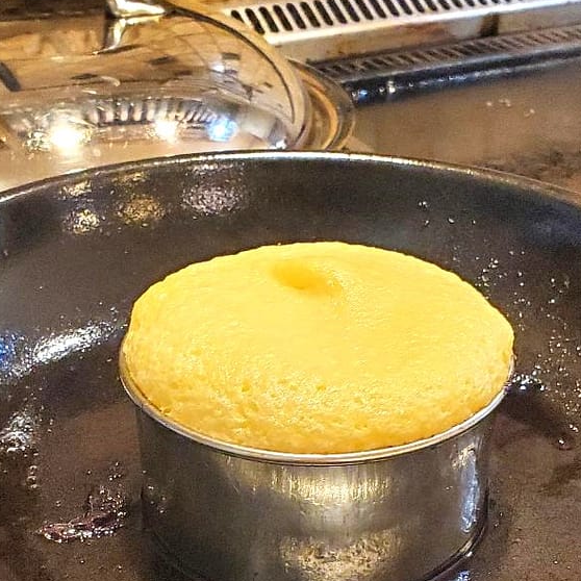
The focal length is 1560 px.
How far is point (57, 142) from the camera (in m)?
0.56
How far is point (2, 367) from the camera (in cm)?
50.4
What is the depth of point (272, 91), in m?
0.61
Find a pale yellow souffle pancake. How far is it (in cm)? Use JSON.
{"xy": [316, 348], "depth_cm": 41.8}
